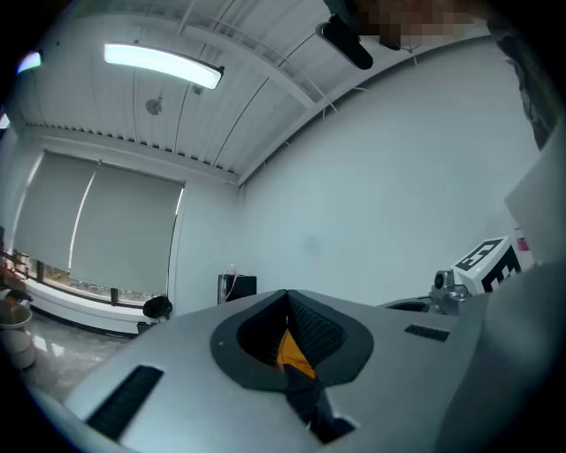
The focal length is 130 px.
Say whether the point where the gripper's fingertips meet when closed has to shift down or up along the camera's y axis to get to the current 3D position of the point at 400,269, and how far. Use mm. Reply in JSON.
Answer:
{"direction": "down", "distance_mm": 193}

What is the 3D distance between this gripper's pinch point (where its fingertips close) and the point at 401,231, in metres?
0.85

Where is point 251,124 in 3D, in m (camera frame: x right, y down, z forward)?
(-0.420, -1.365, 1.520)

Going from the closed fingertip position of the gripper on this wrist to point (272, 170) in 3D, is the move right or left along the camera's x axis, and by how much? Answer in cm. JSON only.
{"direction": "left", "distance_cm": 15.6}

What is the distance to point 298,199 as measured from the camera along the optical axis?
4.452 ft

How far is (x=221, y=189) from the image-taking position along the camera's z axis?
238.6cm

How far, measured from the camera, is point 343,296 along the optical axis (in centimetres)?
80.4

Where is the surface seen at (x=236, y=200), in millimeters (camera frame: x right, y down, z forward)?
(-919, -498, 2544)

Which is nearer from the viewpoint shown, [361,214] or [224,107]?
[361,214]

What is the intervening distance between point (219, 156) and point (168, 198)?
44.78 inches

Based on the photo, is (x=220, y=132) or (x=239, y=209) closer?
(x=220, y=132)

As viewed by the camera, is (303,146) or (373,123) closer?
(373,123)

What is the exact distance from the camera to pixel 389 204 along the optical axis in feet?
2.29

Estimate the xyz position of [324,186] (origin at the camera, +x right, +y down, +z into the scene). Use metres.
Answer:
(0.371, -0.352, 1.140)

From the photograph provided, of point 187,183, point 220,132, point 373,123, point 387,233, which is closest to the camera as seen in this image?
point 387,233

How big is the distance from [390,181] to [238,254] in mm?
2238

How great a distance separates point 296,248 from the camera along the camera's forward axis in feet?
4.09

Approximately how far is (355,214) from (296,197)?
2.204 ft

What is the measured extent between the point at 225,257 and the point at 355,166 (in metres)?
2.20

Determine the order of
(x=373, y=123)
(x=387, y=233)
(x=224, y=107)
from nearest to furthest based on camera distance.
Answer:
(x=387, y=233) → (x=373, y=123) → (x=224, y=107)

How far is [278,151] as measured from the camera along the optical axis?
190.1 centimetres

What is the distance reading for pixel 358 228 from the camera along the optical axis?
0.84 meters

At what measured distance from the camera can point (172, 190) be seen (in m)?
1.86

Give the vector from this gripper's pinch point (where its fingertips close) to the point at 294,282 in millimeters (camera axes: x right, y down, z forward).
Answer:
(104, 476, 1057)

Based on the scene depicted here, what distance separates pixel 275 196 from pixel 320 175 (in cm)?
68.3

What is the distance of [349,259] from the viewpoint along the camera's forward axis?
33.01 inches

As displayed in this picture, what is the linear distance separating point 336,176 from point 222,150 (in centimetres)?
189.0
